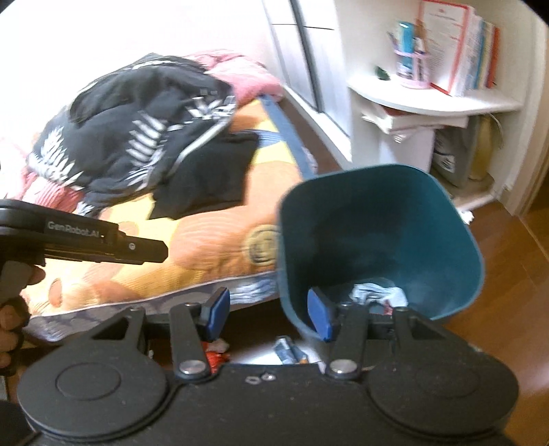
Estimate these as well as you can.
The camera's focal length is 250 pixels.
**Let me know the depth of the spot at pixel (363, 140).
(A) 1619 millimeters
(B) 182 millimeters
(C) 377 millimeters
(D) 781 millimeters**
(D) 781 millimeters

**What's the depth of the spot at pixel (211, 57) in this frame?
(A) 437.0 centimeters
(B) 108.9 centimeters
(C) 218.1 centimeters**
(B) 108.9 centimeters

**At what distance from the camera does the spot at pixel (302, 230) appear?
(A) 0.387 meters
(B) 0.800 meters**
(A) 0.387 meters

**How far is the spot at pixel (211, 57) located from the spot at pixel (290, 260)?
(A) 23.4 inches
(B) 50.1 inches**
(B) 50.1 inches

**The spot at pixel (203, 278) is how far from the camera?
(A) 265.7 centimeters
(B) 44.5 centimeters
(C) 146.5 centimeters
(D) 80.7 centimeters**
(B) 44.5 centimeters

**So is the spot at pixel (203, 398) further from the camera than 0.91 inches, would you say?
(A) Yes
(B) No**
(A) Yes

